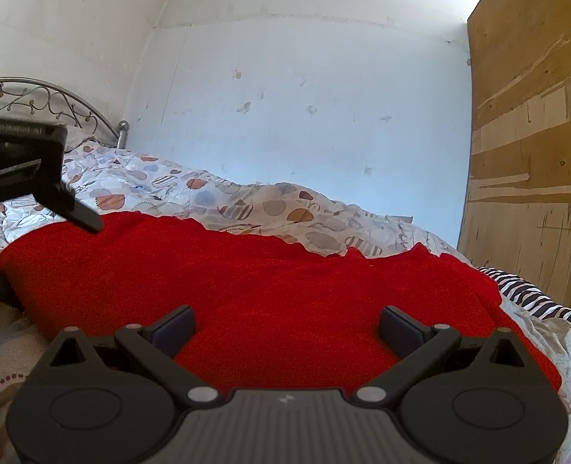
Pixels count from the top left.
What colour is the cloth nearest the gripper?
Bright red
Need depth of the patterned bedspread at <245, 205> from the camera. Give it in feet. Return JSON.
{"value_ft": 2.2}
Is the separation between the surface at <377, 193> and the camera under 3 feet? Return JSON.
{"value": false}
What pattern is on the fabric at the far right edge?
It has black and white stripes.
From the patterned bedspread at <245, 205>, how far is the surface at <377, 193> in feet? Return JSON.
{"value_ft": 3.5}
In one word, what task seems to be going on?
Folding
Work out how far the surface at <218, 6> is from the camera's viewpoint. Give it in feet. Return JSON.
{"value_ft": 5.4}
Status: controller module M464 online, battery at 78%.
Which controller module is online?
The controller module online is M464.
